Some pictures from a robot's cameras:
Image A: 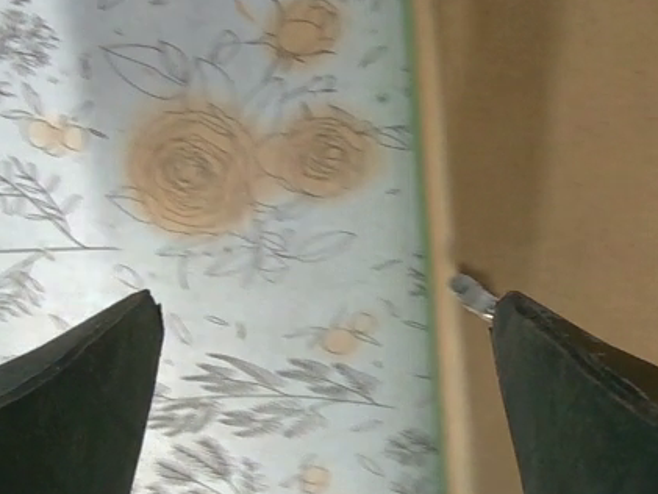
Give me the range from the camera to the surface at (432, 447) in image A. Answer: 26.1 centimeters.
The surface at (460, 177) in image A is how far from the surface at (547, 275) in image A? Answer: Somewhere around 4.9 centimeters.
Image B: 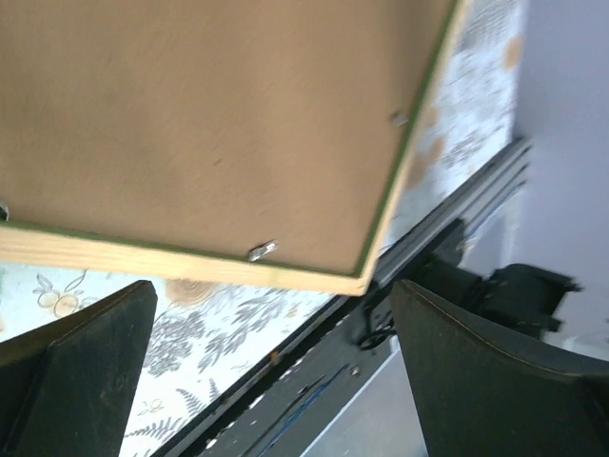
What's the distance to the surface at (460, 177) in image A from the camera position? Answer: I'd say 21.8 centimeters.
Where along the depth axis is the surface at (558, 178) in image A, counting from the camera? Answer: Around 22.0 centimeters.
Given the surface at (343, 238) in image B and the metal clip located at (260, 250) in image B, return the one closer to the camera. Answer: The metal clip located at (260, 250) in image B is nearer.
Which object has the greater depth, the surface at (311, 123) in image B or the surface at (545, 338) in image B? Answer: The surface at (545, 338) in image B is the more distant one.
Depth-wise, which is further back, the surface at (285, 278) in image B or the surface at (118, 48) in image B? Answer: The surface at (285, 278) in image B is the more distant one.
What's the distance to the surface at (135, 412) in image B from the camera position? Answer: About 25.7 centimeters from the camera.
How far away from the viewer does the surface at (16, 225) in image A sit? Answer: About 21.7 centimeters.
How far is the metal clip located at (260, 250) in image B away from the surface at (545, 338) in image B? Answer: I'd say 26.8 centimeters.
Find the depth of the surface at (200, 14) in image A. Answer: I'd say 19.5 centimeters.
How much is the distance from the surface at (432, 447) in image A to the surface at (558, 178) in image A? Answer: Around 11.3 centimeters, point to point.
